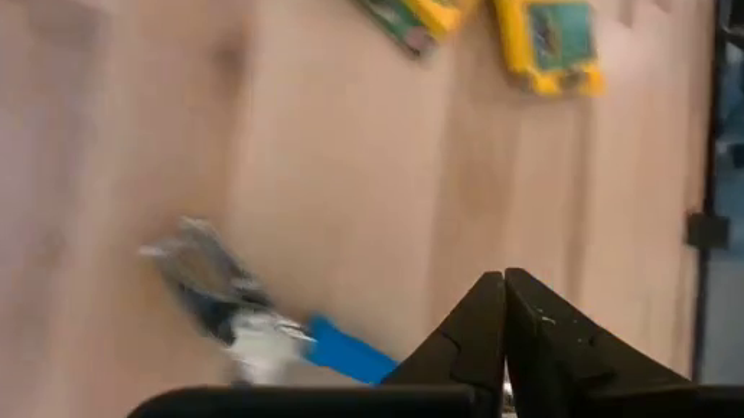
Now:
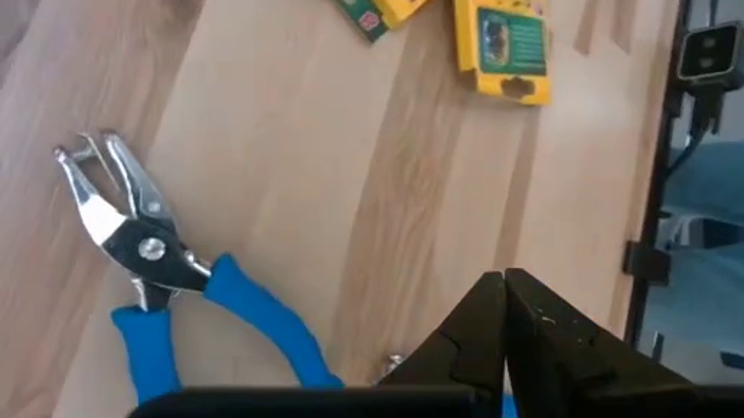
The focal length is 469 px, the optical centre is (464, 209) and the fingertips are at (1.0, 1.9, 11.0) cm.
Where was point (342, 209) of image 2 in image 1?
[416, 239]
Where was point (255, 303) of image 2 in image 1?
[356, 358]
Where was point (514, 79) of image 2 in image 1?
[568, 74]
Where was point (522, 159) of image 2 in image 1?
[580, 153]
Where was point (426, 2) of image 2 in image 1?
[471, 7]
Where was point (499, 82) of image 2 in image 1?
[554, 80]
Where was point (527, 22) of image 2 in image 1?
[572, 7]
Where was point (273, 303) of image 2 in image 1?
[372, 353]
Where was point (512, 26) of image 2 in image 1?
[559, 16]
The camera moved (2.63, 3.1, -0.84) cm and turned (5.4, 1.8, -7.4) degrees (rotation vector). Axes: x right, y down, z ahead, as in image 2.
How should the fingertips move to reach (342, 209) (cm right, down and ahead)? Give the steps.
In image 1: (416, 239)
Lens distortion: small
With the camera's turn undone = (416, 239) rotated by (-5.4, -1.8, 7.4) degrees = (394, 276)
Shift in y = 276 - 209 = 67 px
Pixels from centre = 276 - 209 = 67 px
Depth = (focal length * move down - pixels from centre * move ahead) / shift = (469 * 3.1 - 67 * (-0.84)) / 67 = (1453.9 - (-56.28)) / 67 = 1510.18 / 67 = 22.5 cm
Right of the camera = (x - centre x) * depth / focal length = (342 - 464) * 22.5 / 469 = -5.9 cm
Down from the camera = (y - centre y) * depth / focal length = (209 - 209) * 22.5 / 469 = 0.0 cm
Offset = (right, down, depth) - fingertips = (-5.9, 0.0, 22.5) - (1.0, 1.9, 11.0) = (-6.9, -1.9, 11.5) cm
If I closed now, would that point be between the fingertips? no
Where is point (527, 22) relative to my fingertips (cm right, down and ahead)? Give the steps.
In image 1: (572, 7)
Lens distortion: small
With the camera's turn undone = (572, 7) rotated by (-5.4, -1.8, 7.4) degrees = (575, 72)
Shift in y = 72 - 22 = 50 px
Pixels from centre = 72 - 209 = -137 px
Depth = (focal length * move down - pixels from centre * move ahead) / shift = (469 * 3.1 - (-137) * (-0.84)) / 50 = (1453.9 - 115.08) / 50 = 1338.82 / 50 = 26.8 cm
Right of the camera = (x - centre x) * depth / focal length = (527 - 464) * 26.8 / 469 = 3.6 cm
Down from the camera = (y - centre y) * depth / focal length = (22 - 209) * 26.8 / 469 = -10.7 cm
Offset = (right, down, depth) - fingertips = (3.6, -10.7, 26.8) - (1.0, 1.9, 11.0) = (2.6, -12.6, 15.8) cm
If I closed now, would that point be between the fingertips? no
